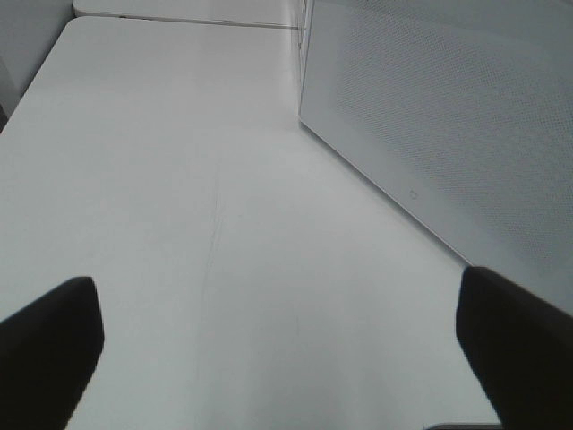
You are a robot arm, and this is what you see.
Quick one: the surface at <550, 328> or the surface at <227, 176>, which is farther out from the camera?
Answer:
surface at <227, 176>
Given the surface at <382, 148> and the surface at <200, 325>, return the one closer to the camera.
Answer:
surface at <200, 325>
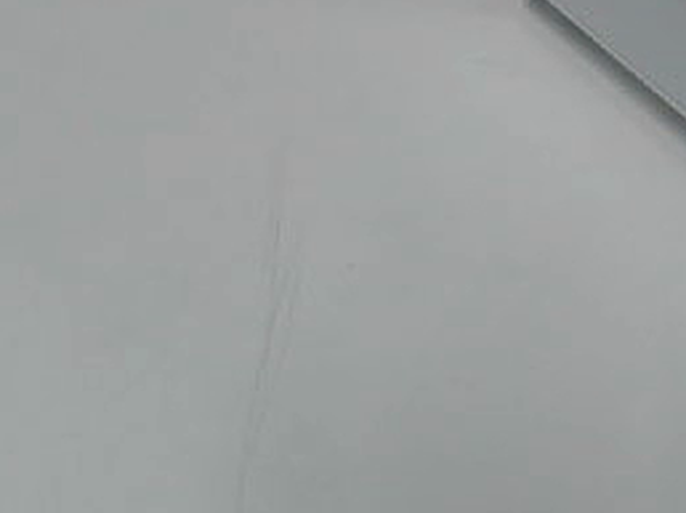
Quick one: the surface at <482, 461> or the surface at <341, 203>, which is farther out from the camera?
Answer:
surface at <341, 203>
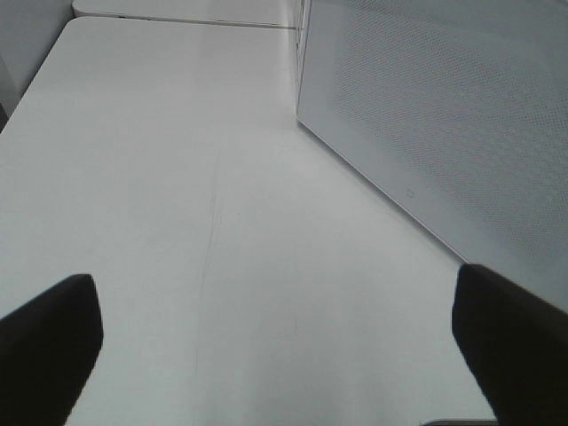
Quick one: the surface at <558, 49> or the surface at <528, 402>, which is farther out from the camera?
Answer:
surface at <558, 49>
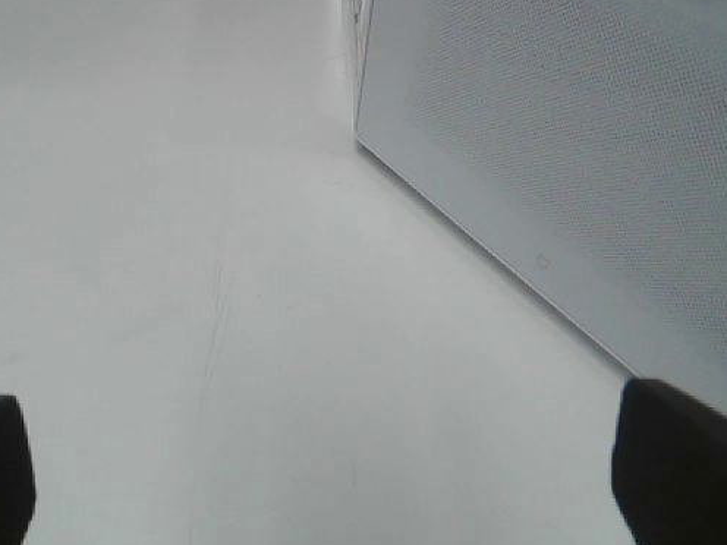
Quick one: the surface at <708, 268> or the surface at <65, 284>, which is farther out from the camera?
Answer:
surface at <65, 284>
